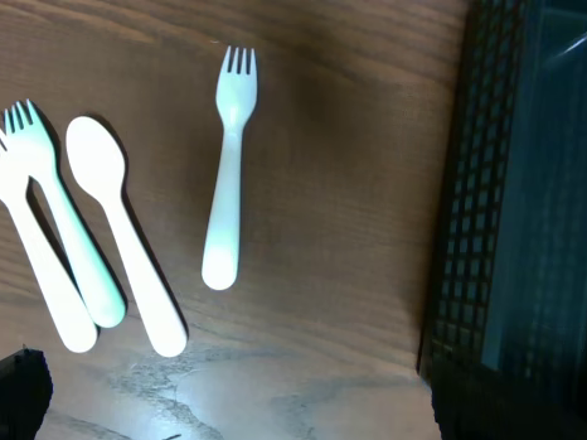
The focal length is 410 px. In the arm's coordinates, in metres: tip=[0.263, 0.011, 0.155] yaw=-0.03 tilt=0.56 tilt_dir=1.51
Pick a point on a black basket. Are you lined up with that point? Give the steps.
Black basket: at (528, 323)
Going straight down, the gripper lands at: (226, 307)
Offset right in the image: about 0.193 m
Offset up in the image: about -0.007 m
Image right, in the arm's axes = (cos(yaw), sin(yaw)) = (cos(-0.03), sin(-0.03)) = (1.000, -0.030)
Image up, in the arm's axes = (-sin(yaw), cos(yaw)) = (0.030, 1.000)
Move = offset right * image right + offset up * image up = 0.193 * (1.000, -0.030) + (-0.007) * (0.030, 1.000) = (0.193, -0.013) m
Goal = tip + move = (0.263, 0.011) + (0.193, -0.013) = (0.456, -0.002) m
Distance to move = sqrt(0.193^2 + (-0.013)^2) = 0.193 m
Lined up (within 0.02 m)? 0.193 >= 0.02, so no
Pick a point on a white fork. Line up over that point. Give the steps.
White fork: at (237, 86)
Going straight down, the gripper lands at: (226, 307)
Offset right in the image: about 0.005 m
Offset up in the image: about 0.141 m
Image right, in the arm's axes = (cos(yaw), sin(yaw)) = (cos(-0.03), sin(-0.03)) = (1.000, -0.030)
Image up, in the arm's axes = (-sin(yaw), cos(yaw)) = (0.030, 1.000)
Move = offset right * image right + offset up * image up = 0.005 * (1.000, -0.030) + 0.141 * (0.030, 1.000) = (0.009, 0.141) m
Goal = tip + move = (0.263, 0.011) + (0.009, 0.141) = (0.272, 0.152) m
Distance to move = sqrt(0.009^2 + 0.141^2) = 0.141 m
Already lined up (within 0.02 m)? 0.141 >= 0.02, so no
